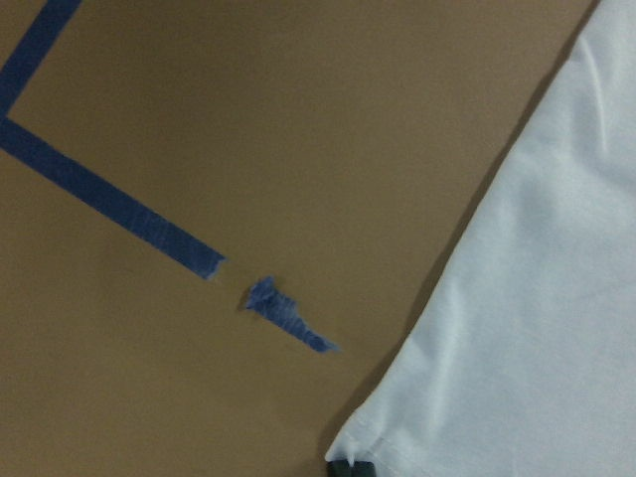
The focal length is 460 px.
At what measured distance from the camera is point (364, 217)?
15.9cm

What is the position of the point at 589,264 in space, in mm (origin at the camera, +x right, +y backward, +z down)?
(94, -160, 8)

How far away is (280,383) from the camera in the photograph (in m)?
0.158

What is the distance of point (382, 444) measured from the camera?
15.8 cm

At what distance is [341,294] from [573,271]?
0.265 ft

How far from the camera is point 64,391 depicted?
0.157m

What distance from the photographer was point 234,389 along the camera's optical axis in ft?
0.517

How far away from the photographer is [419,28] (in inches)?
6.30

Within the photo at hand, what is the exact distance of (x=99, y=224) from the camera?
15.7 centimetres

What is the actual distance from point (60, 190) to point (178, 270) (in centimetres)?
4.9

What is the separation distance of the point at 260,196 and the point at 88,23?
0.275 ft

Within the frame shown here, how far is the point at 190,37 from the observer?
15.9cm

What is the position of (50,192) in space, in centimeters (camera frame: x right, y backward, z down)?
(-9.1, -15.7, -1.7)

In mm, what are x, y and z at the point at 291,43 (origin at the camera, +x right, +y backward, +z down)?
(-9, -159, -68)

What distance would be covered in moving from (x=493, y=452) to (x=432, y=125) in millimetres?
115

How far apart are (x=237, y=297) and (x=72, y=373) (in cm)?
6.2

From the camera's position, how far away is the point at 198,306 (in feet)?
0.517

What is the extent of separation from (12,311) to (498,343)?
0.166 metres
